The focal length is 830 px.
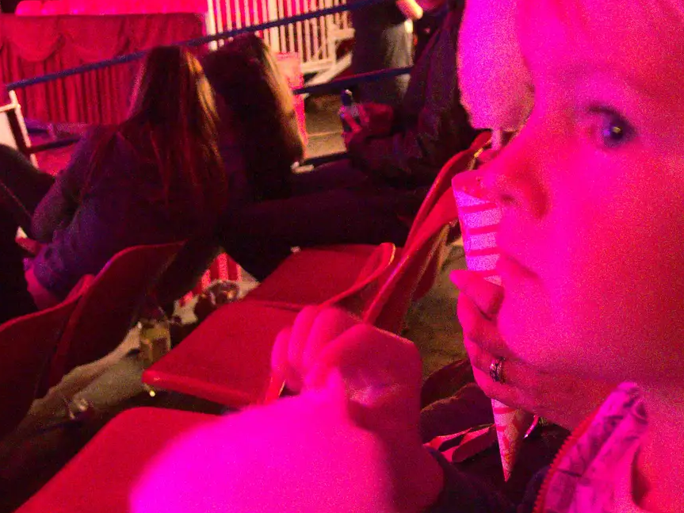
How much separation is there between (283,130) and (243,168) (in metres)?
0.23

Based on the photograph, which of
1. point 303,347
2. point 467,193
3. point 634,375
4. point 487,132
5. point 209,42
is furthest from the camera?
point 209,42

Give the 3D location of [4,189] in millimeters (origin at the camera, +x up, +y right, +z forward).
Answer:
(212, -1082, 2808)

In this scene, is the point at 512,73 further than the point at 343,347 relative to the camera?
Yes

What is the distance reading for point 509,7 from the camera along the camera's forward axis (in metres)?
0.87

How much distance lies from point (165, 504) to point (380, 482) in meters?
0.15

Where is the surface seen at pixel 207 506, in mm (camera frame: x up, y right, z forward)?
(-162, -86, 542)

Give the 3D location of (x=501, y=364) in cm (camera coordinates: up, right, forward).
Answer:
(-10, 15, 77)

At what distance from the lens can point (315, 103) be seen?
26.6ft

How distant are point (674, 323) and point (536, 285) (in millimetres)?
73

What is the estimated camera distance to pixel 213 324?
7.73ft

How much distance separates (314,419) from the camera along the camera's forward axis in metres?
0.54

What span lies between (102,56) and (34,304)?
5.41 meters

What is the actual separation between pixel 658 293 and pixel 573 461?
29cm

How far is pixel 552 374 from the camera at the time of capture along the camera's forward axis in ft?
2.48

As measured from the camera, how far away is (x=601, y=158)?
1.26 ft

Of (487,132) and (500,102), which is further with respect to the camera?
(487,132)

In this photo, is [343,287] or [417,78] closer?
[343,287]

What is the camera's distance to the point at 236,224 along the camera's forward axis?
348 cm

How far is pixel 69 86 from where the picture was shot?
24.8 feet

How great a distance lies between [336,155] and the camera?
14.7 feet

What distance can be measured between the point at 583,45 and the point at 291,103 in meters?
3.29

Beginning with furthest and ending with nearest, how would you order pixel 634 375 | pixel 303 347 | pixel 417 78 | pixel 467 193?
pixel 417 78 → pixel 467 193 → pixel 303 347 → pixel 634 375
